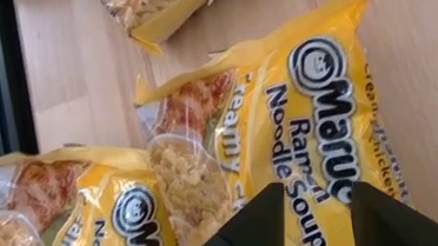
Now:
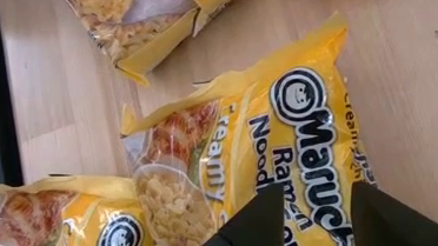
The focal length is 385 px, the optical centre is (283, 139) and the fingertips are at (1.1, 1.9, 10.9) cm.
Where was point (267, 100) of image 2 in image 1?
[285, 69]
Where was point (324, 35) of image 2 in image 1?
[345, 2]
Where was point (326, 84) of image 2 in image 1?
[346, 53]
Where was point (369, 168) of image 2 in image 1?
[388, 142]
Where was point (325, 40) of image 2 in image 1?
[346, 7]
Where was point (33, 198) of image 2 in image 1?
[48, 167]
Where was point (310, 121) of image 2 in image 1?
[329, 92]
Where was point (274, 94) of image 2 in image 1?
[293, 63]
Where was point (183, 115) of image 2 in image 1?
[197, 85]
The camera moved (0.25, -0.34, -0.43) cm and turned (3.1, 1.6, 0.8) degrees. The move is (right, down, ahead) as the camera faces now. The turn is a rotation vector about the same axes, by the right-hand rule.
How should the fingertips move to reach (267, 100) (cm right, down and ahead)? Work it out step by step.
Match in image 1: (285, 69)
Lens distortion: small
With the camera's turn undone = (285, 69) rotated by (-3.1, -1.6, -0.8) degrees = (273, 90)
Disparity in y = 90 - 100 = -10 px
Pixels from centre = 90 - 139 = -49 px
Depth = (focal length * move down - pixels from centre * move ahead) / disparity = (385 * (-0.34) - (-49) * (-0.43)) / (-10) = (-130.9 - 21.07) / (-10) = -151.97 / (-10) = 15.2 cm
Right of the camera = (x - centre x) * depth / focal length = (267 - 283) * 15.2 / 385 = -0.6 cm
Down from the camera = (y - centre y) * depth / focal length = (100 - 139) * 15.2 / 385 = -1.5 cm
From the fingertips = (right, down, depth) - fingertips = (-0.6, -1.5, 15.2) - (1.1, 1.9, 10.9) = (-1.7, -3.4, 4.3) cm
Between the fingers? no
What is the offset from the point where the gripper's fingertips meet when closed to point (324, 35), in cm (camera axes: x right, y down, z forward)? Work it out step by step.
Match in image 1: (345, 2)
Lens distortion: small, but the parallax is too slight for a reliable depth
Estimated depth ≈ 16.3 cm
Right of the camera = (x - centre x) * depth / focal length = (324 - 283) * 16.3 / 385 = 1.7 cm
Down from the camera = (y - centre y) * depth / focal length = (35 - 139) * 16.3 / 385 = -4.4 cm
From the fingertips = (right, down, depth) - fingertips = (1.7, -4.4, 16.3) - (1.1, 1.9, 10.9) = (0.6, -6.3, 5.4) cm
Between the fingers? no
